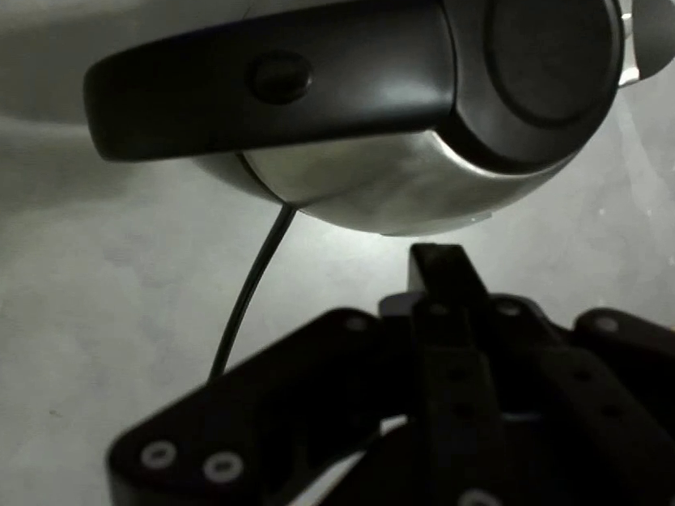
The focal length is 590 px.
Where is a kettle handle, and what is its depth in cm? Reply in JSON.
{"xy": [332, 71], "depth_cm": 16.8}
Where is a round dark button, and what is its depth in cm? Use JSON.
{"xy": [282, 70], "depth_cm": 16.6}
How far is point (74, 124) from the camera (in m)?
0.363
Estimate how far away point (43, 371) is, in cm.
37.5
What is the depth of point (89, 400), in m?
0.384
